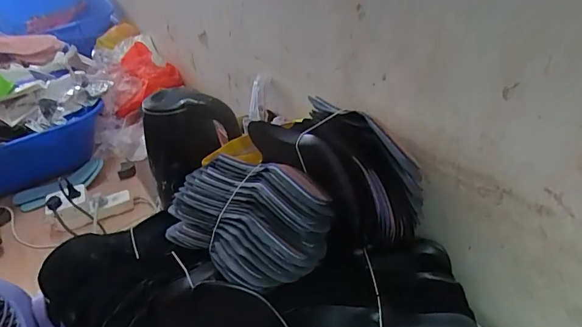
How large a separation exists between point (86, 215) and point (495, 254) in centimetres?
81.3

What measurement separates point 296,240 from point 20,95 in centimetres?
98.7

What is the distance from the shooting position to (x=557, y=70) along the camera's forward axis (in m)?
0.402

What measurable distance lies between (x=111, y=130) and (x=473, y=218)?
1135 mm

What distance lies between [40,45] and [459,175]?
163.3cm

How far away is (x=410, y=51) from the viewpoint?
1.826 ft

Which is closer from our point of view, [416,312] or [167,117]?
[416,312]

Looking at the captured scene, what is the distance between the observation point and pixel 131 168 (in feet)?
3.663

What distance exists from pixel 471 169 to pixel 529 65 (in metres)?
0.146

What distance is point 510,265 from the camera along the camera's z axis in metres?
0.524

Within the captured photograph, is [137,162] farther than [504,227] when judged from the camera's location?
Yes

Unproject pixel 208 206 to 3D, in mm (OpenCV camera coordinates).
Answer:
(-124, 65, 619)

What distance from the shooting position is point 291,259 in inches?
21.17

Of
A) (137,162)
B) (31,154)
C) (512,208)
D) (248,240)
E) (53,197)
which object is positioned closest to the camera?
(512,208)

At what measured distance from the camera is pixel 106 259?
685 mm

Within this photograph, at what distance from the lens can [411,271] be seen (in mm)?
569

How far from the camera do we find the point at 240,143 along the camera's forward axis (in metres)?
0.753

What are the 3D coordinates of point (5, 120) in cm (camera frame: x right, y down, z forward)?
(-74.5, -11.4, 108.0)

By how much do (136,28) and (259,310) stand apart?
142.1 centimetres

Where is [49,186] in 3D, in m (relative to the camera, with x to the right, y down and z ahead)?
(-0.617, 0.060, 1.053)

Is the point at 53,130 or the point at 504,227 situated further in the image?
the point at 53,130

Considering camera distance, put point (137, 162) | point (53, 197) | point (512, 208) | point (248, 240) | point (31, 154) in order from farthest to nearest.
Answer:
point (137, 162) > point (31, 154) > point (53, 197) > point (248, 240) > point (512, 208)

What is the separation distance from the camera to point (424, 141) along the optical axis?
60.1 cm
